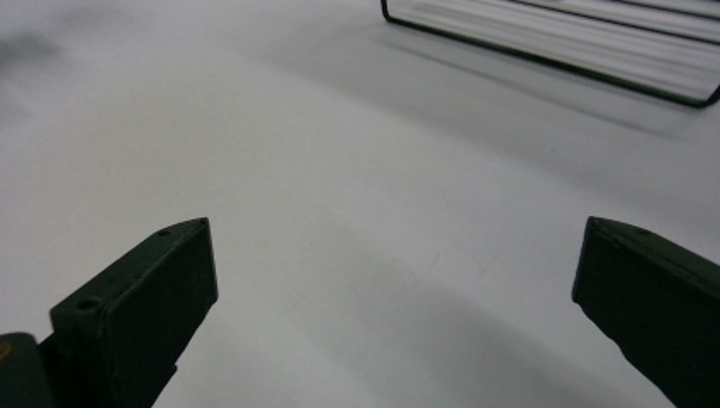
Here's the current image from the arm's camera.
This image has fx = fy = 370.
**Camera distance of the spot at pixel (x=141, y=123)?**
Depth: 0.243 m.

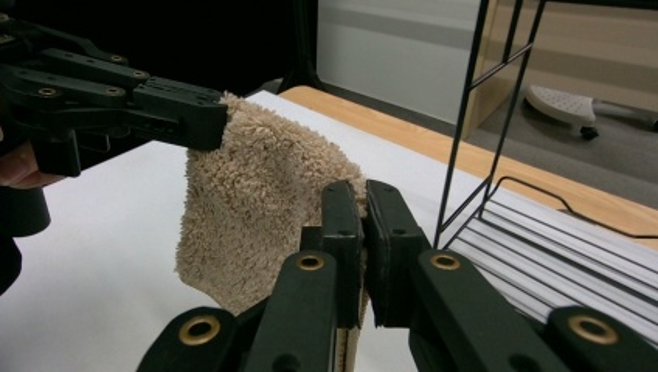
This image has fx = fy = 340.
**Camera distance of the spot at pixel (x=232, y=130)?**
Depth: 0.160 m.

